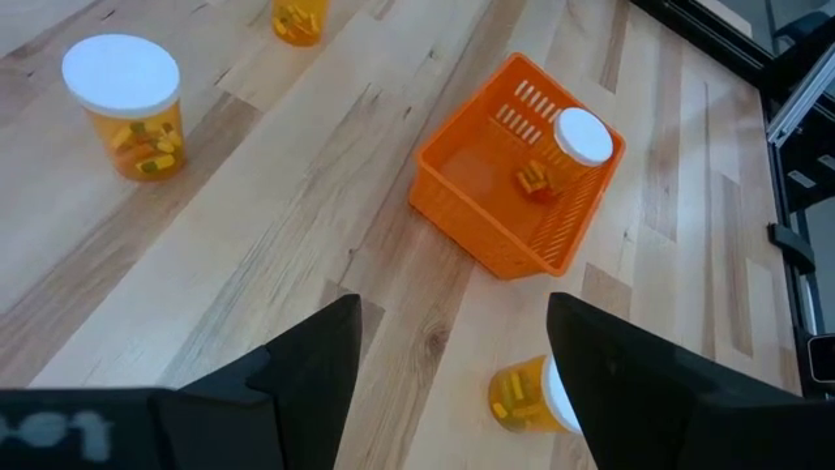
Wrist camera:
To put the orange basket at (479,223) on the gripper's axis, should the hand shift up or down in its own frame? down
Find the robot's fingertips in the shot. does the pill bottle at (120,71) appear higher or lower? higher
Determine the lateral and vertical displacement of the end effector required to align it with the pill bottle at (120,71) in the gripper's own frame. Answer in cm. left 14.7, then up 6.2
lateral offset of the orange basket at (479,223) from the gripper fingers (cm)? right 2.4
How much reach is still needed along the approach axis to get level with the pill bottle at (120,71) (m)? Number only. 0.108
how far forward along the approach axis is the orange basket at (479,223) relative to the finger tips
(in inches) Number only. 5.7
